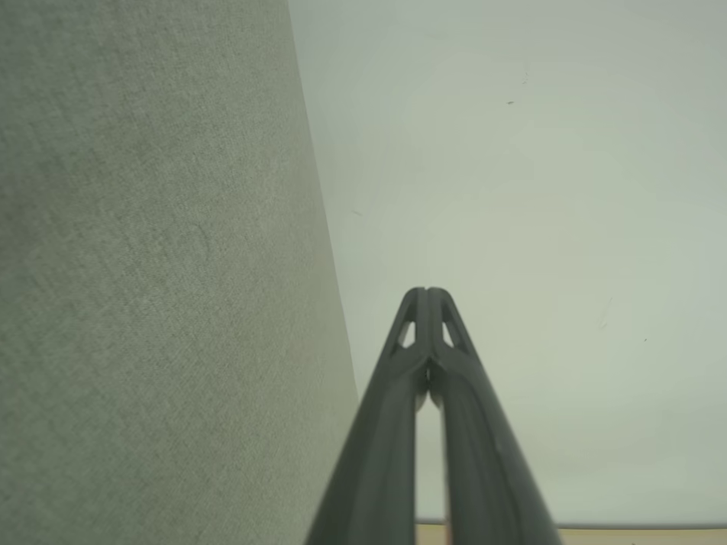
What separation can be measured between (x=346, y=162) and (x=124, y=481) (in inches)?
19.93

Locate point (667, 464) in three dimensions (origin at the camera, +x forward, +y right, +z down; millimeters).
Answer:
(706, 675, 430)

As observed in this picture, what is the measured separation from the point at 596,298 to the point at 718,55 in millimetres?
369

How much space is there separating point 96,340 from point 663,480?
3.550ft

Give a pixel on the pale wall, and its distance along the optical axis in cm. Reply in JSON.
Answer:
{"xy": [609, 227], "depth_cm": 52.4}

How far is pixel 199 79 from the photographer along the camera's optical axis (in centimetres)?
21.4

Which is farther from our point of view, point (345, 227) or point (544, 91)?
point (345, 227)

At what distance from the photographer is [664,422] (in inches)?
25.93

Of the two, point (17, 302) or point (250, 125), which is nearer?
point (17, 302)

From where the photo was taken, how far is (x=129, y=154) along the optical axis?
17.0cm

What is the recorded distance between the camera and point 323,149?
1.926ft

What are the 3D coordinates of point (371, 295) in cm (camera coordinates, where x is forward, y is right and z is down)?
(69.9, 1.8, 4.2)

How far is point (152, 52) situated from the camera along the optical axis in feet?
0.595

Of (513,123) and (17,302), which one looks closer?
(17,302)

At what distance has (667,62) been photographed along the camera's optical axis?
1.381 ft

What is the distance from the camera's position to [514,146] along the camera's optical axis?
0.526 m

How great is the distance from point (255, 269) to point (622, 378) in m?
0.705

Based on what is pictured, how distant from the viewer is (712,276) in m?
0.516
